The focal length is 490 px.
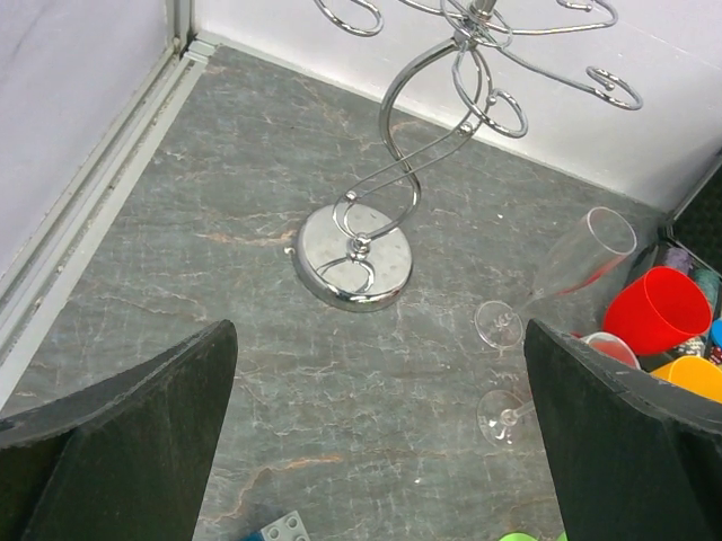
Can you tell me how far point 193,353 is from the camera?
11.7 cm

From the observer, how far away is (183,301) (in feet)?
1.670

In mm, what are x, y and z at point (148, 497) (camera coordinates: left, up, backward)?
(40, -43, -94)

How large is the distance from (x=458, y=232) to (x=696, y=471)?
2.015 ft

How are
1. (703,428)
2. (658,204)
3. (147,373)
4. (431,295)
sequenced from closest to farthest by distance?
(703,428) → (147,373) → (431,295) → (658,204)

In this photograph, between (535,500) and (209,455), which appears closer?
(209,455)

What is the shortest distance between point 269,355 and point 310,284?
9.4 cm

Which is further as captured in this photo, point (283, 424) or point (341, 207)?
point (341, 207)

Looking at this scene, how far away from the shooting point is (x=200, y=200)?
1.897 feet

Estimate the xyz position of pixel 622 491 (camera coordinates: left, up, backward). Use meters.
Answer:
(-0.048, -0.041, -0.086)

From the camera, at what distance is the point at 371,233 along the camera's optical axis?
560 millimetres

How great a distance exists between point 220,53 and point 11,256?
1.311 feet

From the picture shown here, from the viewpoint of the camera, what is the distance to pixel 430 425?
1.681 ft

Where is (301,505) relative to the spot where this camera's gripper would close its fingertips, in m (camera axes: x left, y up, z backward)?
(0.060, -0.193, -0.291)

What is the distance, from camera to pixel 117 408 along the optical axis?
0.086 m

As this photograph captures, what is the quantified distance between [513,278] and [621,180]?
0.352 meters

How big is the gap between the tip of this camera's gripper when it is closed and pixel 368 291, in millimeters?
405

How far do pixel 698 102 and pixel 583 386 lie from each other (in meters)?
0.801

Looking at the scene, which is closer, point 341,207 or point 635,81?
point 341,207

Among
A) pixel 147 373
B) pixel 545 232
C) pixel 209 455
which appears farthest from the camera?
pixel 545 232

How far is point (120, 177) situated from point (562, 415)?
57.6 cm

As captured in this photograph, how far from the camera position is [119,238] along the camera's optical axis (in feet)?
1.723

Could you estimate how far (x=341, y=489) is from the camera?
455mm

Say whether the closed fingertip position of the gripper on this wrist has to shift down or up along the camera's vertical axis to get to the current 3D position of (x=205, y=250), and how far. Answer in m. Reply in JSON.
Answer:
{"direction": "up", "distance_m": 0.041}

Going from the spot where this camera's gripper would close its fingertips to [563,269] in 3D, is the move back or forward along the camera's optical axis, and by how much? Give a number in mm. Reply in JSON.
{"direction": "forward", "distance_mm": 324}

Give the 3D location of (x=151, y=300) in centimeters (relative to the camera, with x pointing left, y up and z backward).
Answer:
(20.9, -3.0, -50.0)

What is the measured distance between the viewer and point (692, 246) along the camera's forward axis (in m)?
0.710
